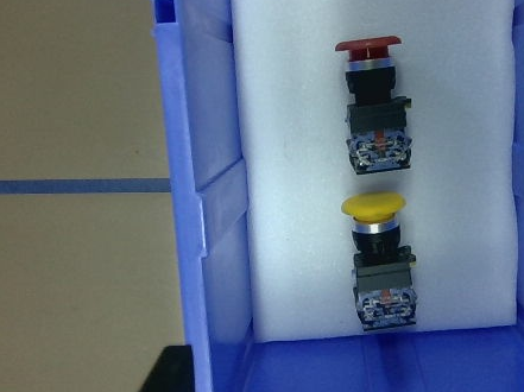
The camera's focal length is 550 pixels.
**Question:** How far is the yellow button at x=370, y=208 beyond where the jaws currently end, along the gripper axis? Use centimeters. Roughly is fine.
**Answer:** about 17 cm

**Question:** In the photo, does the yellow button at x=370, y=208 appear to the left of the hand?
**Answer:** no

